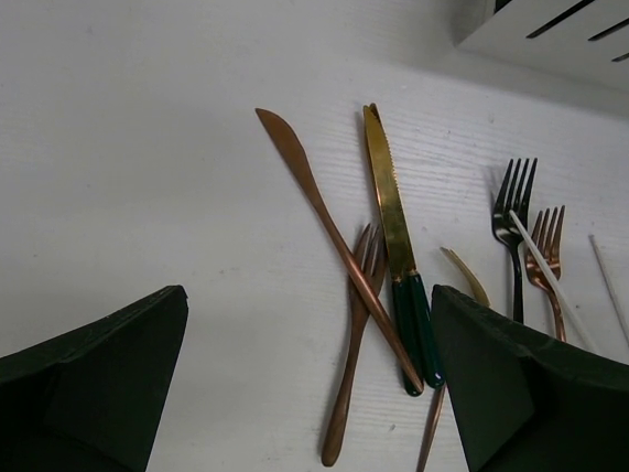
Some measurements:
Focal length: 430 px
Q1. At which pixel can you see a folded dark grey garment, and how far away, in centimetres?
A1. not visible

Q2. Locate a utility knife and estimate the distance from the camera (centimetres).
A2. not visible

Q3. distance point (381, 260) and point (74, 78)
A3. about 22.1 cm

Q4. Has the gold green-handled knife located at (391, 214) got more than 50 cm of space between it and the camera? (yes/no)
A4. no

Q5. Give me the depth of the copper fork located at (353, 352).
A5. about 28.5 cm

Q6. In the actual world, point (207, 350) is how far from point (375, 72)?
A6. about 21.3 cm

